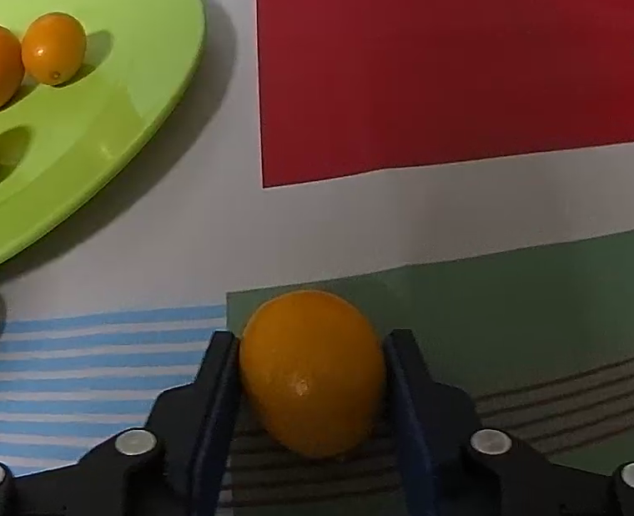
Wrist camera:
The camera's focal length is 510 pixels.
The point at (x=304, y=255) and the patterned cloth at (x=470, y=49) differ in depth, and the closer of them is the point at (x=304, y=255).
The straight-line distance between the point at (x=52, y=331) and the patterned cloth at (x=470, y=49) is 190 millimeters.
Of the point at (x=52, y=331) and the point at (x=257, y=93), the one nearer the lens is the point at (x=52, y=331).
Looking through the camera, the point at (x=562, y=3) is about 212 millimeters away.
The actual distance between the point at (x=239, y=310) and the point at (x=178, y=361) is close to 22 millimeters.
